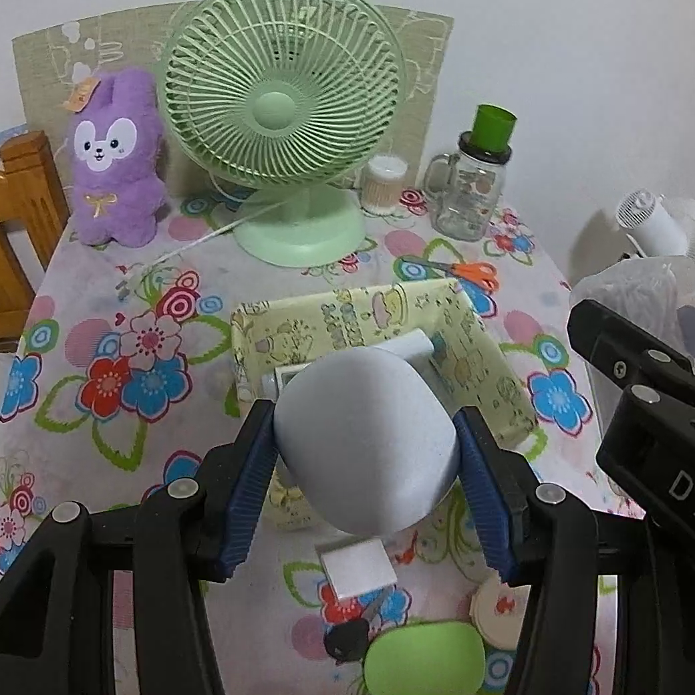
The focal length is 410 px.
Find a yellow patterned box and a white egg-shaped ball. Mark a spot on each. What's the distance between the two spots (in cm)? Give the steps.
Yellow patterned box: pixel (297, 331), depth ≈ 33.6 cm
White egg-shaped ball: pixel (367, 442), depth ≈ 10.0 cm
Gap across the image ≈ 5.7 cm
Depth gap = 33.6 − 10.0 = 23.6 cm
Total distance = √(gap across the image² + depth gap²) = √(5.7² + 23.6²) = 24.3 cm
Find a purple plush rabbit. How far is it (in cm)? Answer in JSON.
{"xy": [118, 192], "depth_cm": 41.6}
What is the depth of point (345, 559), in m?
0.253
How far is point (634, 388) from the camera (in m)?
0.071
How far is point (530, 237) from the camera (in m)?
0.600
